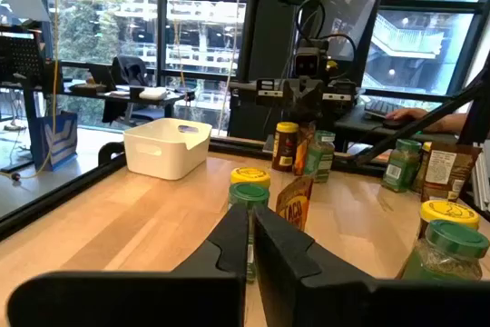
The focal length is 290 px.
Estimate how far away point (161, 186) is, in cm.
56.0
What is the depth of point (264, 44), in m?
1.262
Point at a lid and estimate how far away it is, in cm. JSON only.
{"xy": [453, 237], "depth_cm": 25.8}
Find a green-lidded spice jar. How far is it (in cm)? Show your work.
Pixel: (400, 169)
Endpoints: (394, 191), (410, 140)
Size in pixels = √((410 - 394)² + (191 - 140)²) = 53 px
Physical size ≈ 11.0 cm
Depth = focal length · physical size / size in pixels = 290 · 11.0 / 53 = 60.2 cm
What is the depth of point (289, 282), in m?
0.064
